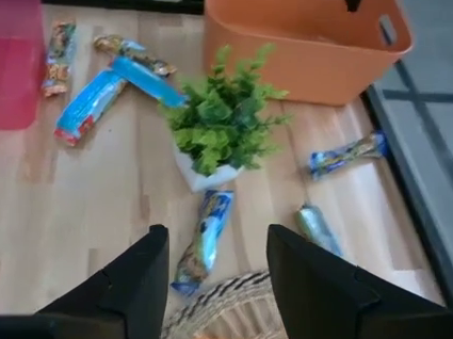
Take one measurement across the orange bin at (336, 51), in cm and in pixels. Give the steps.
Real size ≈ 26.5 cm
Edges: (205, 50), (407, 50)
Size in the image = 407 − 205 = 202 px
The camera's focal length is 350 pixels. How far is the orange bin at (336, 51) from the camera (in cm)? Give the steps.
Distance from the camera = focal length × real size ÷ size in the image = 350 × 26.5 ÷ 202 = 45.9 cm
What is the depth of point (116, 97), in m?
0.480
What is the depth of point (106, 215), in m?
0.395
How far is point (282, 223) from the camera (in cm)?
42.2
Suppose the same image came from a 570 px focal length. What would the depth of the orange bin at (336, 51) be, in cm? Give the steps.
Distance from the camera = focal length × real size ÷ size in the image = 570 × 26.5 ÷ 202 = 74.8 cm
